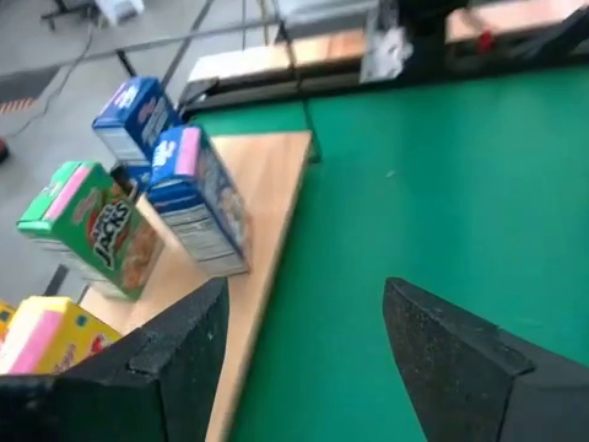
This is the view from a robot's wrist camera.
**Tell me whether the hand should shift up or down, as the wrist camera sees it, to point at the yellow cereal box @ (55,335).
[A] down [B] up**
A

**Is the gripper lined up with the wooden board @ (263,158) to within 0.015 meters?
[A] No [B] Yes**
A

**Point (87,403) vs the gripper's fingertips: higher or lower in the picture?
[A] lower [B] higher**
A

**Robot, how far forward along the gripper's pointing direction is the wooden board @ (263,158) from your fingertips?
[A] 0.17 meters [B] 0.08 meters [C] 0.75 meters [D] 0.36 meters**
D

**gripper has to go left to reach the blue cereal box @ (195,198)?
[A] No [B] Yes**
B

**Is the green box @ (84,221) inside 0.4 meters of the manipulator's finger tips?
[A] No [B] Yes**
B

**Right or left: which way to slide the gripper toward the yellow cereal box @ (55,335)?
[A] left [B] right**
A

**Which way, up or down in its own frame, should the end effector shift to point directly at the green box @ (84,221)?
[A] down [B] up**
A

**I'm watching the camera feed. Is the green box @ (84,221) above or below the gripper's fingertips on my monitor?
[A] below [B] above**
B

